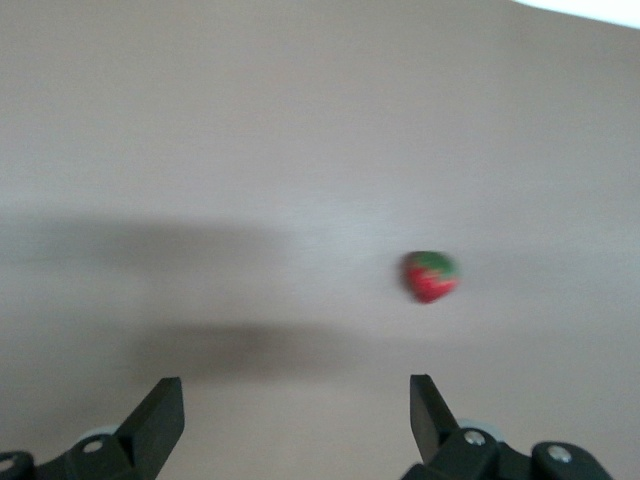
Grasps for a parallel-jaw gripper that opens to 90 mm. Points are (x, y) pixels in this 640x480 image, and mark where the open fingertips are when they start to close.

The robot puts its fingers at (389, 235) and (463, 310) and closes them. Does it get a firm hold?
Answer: Yes

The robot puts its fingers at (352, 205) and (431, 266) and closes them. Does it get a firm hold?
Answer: No

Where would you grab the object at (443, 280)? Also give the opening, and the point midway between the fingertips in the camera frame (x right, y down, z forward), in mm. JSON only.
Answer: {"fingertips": [[401, 237], [452, 310]], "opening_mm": 64, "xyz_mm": [73, 23, 268]}

